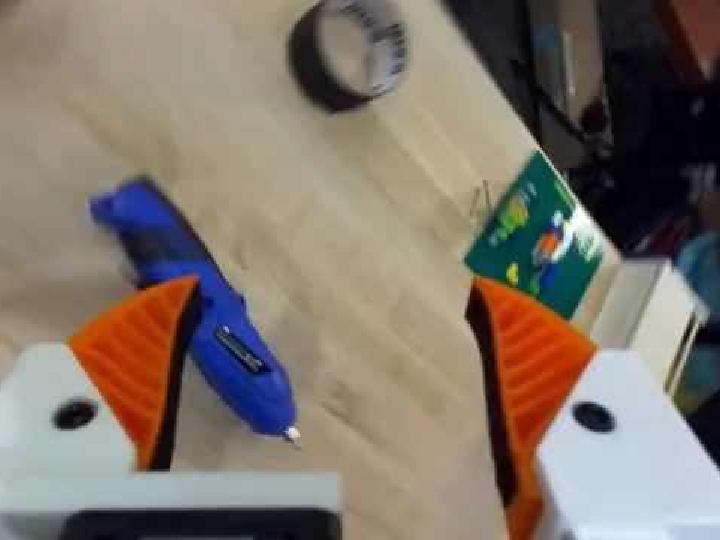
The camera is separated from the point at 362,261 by 485 millimetres.
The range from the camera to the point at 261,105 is 423 millimetres.
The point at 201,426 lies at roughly 403 millimetres from the camera.
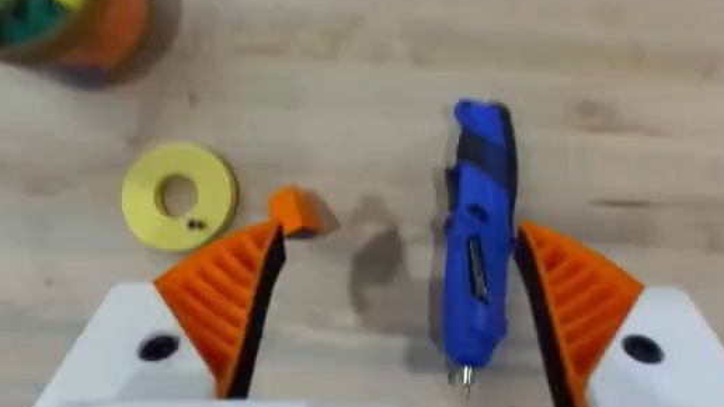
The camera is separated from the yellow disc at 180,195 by 433 millimetres.
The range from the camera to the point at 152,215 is 419 millimetres.
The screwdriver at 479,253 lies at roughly 368 millimetres from the camera.
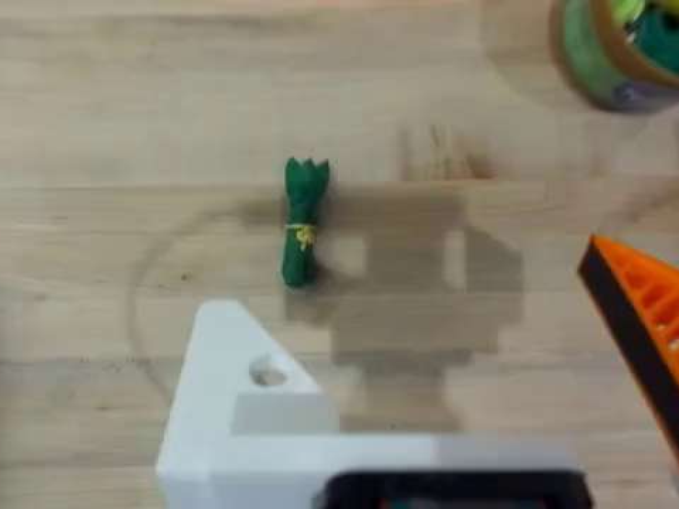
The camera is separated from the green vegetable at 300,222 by 408 millimetres.
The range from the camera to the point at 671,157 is 433 millimetres.
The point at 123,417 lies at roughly 408 millimetres from the camera.
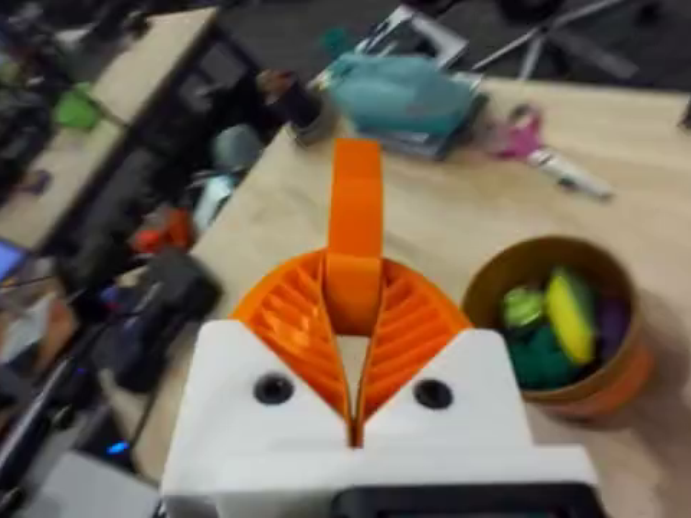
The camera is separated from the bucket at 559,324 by 435 millimetres.
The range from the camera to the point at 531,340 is 462 millimetres.
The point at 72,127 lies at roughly 2575 millimetres from the camera.
